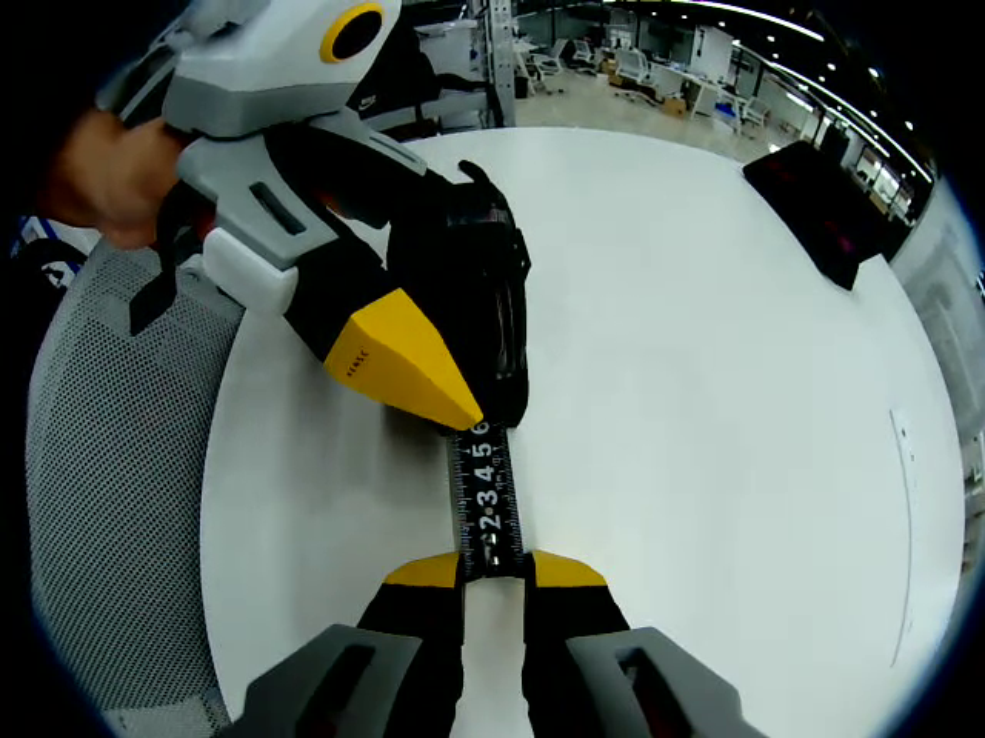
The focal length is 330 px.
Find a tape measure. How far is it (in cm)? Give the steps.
Location: (484, 491)
Edge pixels: (453, 505), (514, 497)
Size in the image = √((514 − 453)² + (505 − 497)²) = 62 px
Real size ≈ 2.3 cm
Depth = focal length × real size ÷ size in the image = 330 × 2.3 ÷ 62 = 12.2 cm
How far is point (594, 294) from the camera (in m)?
0.183
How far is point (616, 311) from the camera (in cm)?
17.7
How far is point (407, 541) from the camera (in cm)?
13.1
